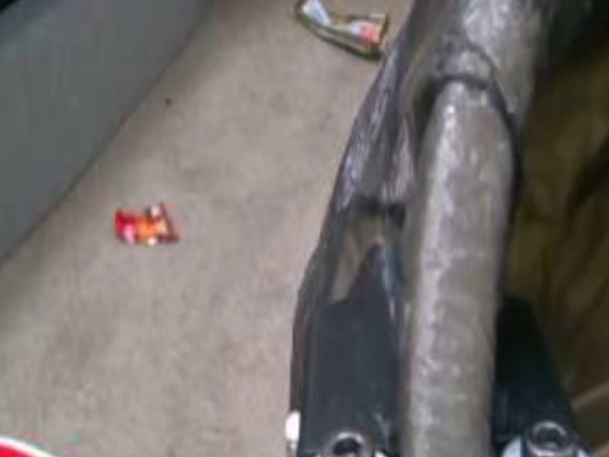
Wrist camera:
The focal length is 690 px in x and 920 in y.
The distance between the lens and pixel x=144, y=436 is 64.6 cm.
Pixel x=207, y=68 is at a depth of 110.9 cm.
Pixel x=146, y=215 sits 87.4 cm from the camera.
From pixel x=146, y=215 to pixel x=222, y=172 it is 11.6 cm.
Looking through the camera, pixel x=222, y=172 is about 93.6 cm away.
